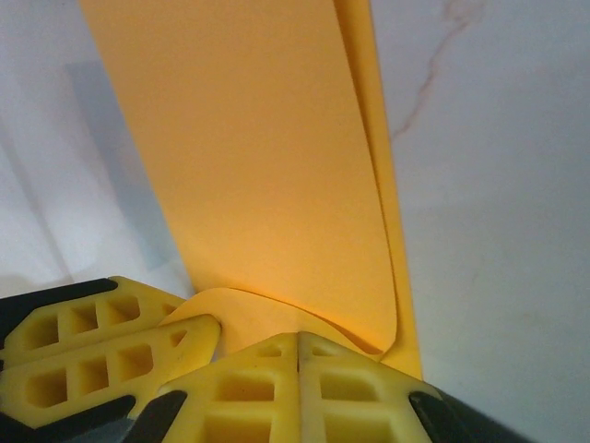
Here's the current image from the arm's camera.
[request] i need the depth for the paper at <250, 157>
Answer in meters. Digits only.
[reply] 0.081
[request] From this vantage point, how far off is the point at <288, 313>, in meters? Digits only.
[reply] 0.092
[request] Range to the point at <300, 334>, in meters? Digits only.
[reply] 0.089
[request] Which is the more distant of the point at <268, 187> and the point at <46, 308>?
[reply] point at <46, 308>
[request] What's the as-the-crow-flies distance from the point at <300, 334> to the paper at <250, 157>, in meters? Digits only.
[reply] 0.044
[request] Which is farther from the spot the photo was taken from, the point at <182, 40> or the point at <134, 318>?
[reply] point at <134, 318>
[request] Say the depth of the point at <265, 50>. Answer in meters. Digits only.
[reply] 0.065
